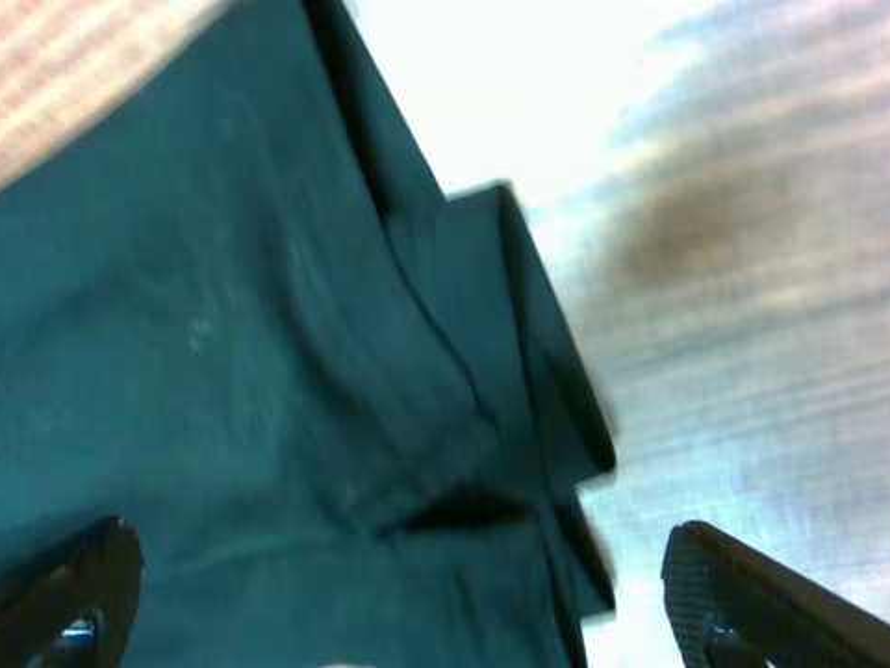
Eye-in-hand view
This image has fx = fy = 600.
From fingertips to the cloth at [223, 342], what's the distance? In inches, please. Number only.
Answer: 4.1
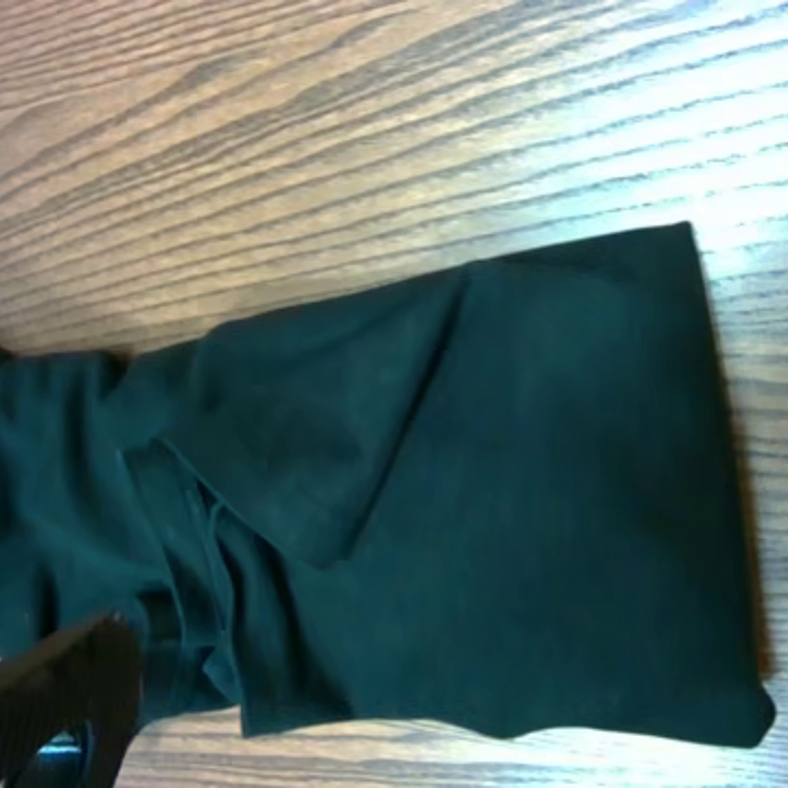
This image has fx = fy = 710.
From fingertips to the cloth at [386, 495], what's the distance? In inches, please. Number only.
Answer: 6.1
